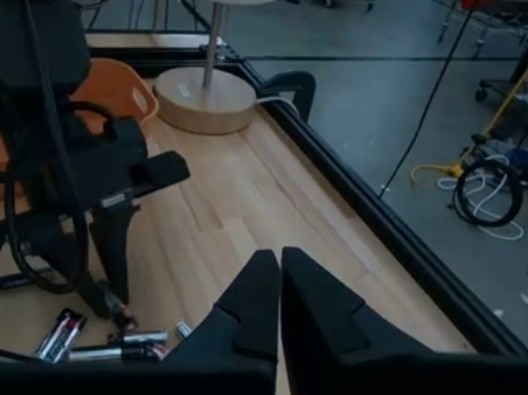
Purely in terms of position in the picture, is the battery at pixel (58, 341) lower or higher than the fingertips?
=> lower
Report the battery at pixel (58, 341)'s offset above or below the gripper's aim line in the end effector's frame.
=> down 154mm
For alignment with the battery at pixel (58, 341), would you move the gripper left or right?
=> left
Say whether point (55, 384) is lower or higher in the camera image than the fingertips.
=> lower
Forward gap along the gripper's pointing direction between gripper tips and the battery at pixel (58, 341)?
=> approx. 159mm
